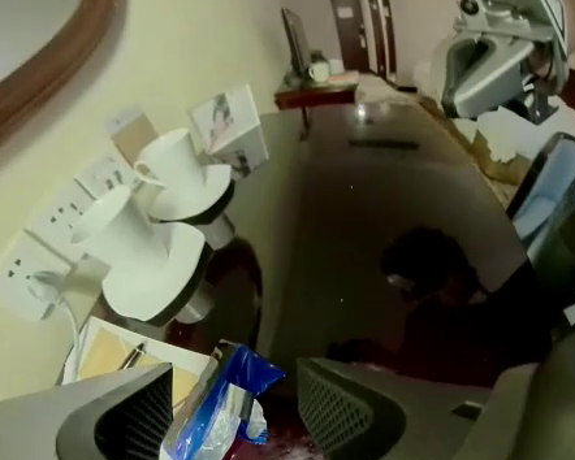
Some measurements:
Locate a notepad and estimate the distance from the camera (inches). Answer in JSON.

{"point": [116, 357], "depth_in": 4.8}

